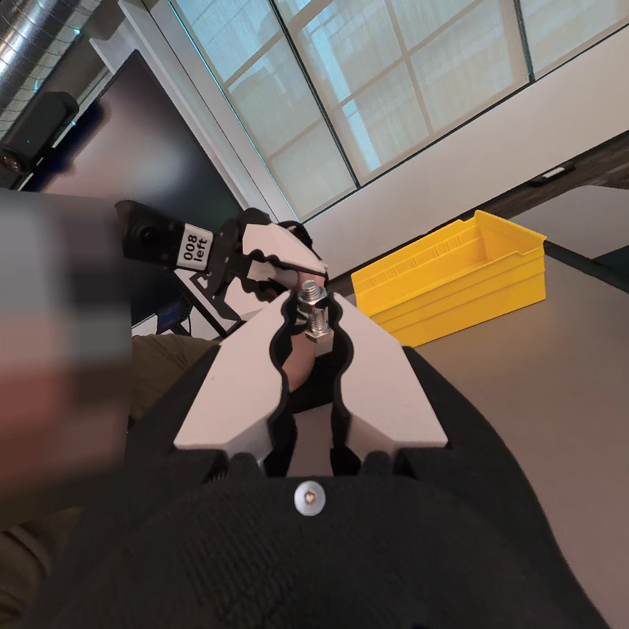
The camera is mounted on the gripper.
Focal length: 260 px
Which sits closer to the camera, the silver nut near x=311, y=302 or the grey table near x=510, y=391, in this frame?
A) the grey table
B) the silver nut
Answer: B)
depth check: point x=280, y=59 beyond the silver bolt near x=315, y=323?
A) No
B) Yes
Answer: B)
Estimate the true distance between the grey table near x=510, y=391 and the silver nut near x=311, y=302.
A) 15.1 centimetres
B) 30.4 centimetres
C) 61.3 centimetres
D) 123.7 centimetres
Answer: B)
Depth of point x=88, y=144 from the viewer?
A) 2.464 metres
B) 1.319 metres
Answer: B)
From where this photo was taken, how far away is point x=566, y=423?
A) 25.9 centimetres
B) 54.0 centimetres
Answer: A)
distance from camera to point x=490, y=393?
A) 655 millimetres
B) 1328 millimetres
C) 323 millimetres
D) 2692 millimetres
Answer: C)
